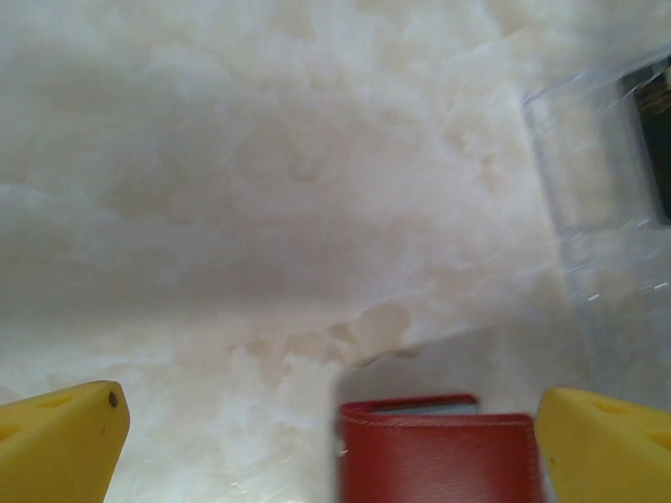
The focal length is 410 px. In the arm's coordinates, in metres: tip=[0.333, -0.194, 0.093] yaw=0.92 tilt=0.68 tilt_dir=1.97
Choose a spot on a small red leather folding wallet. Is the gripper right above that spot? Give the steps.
Small red leather folding wallet: pixel (425, 450)
Where the gripper would land: (256, 360)
Error right in the image ≈ 0.055 m
Error up in the image ≈ -0.030 m
Image right, in the arm's axes = (cos(yaw), sin(yaw)) = (cos(0.92), sin(0.92)) = (0.606, 0.796)
Image up, in the arm's axes = (-sin(yaw), cos(yaw)) = (-0.796, 0.606)
Move = error right × image right + error up × image up = 0.055 × (0.606, 0.796) + (-0.030) × (-0.796, 0.606) = (0.057, 0.026) m
Goal = tip + move = (0.333, -0.194) + (0.057, 0.026) = (0.390, -0.168) m
Length of the move = √(0.057² + 0.026²) = 0.063 m
Lined up (within 0.02 m)? 0.063 ≥ 0.02, so no
